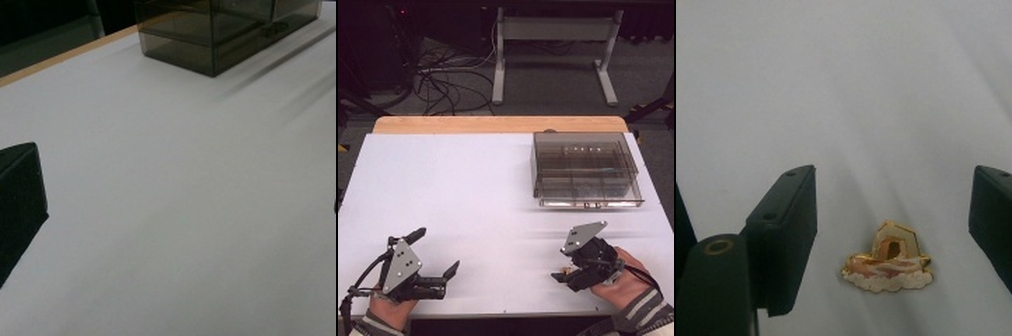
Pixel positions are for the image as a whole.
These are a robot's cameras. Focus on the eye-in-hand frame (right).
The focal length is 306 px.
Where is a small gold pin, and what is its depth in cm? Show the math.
Pixel: (887, 266)
Edge pixels: (867, 291), (917, 242)
Span in the image = √((917 - 867)² + (291 - 242)²) = 70 px
Actual span ≈ 3.0 cm
Distance from the camera = focal length × actual span / span in the image = 306 × 3.0 / 70 = 13.1 cm
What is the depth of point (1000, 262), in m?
0.085
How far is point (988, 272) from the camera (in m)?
0.133
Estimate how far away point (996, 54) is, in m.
0.161
